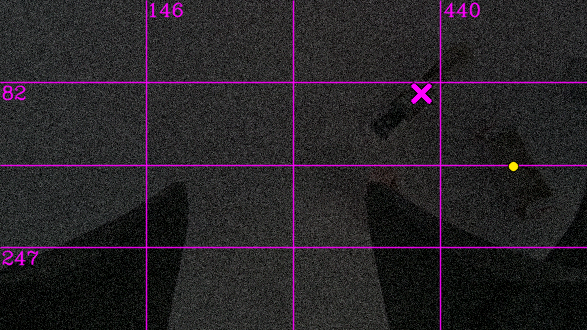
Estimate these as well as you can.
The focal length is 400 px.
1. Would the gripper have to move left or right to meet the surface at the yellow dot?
Right.
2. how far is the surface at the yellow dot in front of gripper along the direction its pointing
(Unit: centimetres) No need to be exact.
12 centimeters.
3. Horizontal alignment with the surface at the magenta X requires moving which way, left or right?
Right.
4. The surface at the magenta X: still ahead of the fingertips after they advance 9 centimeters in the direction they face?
Yes.
